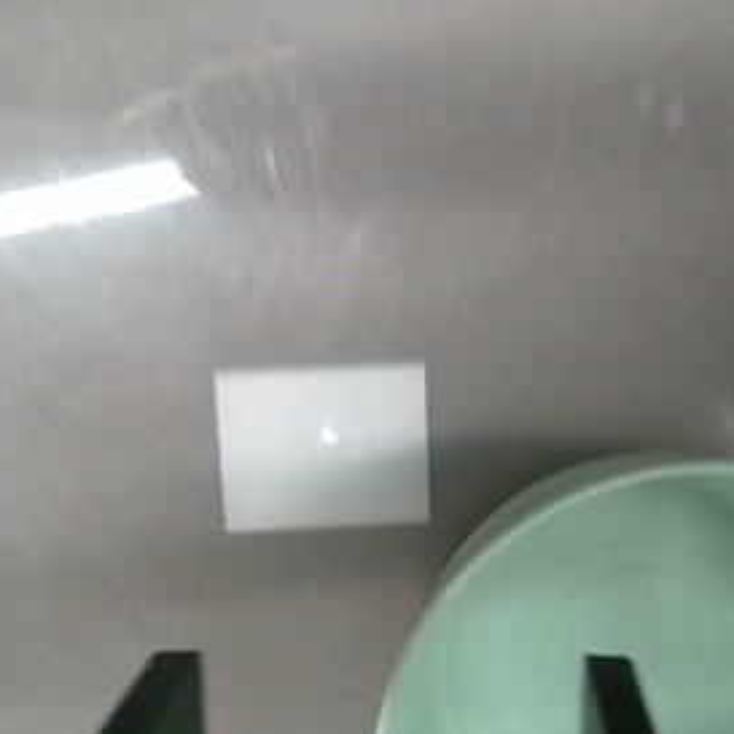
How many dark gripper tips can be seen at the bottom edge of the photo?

Two

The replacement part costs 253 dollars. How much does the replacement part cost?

253 dollars

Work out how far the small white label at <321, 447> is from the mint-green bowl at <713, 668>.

4.2 inches

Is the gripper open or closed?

Open

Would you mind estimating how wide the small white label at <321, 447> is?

1.8 inches

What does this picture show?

A shiny grey surface with a plain white rectangle on it, part of a pale green round bowl at the lower right, a bright streak of reflected light, and two dark gripper tips at the bottom edge.

